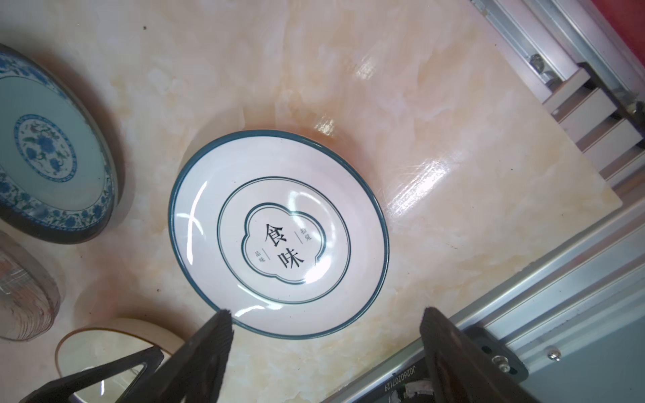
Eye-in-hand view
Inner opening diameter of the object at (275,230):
16.9 centimeters
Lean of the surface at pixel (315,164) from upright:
61°
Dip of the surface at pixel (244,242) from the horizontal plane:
2°
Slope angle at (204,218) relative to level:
21°
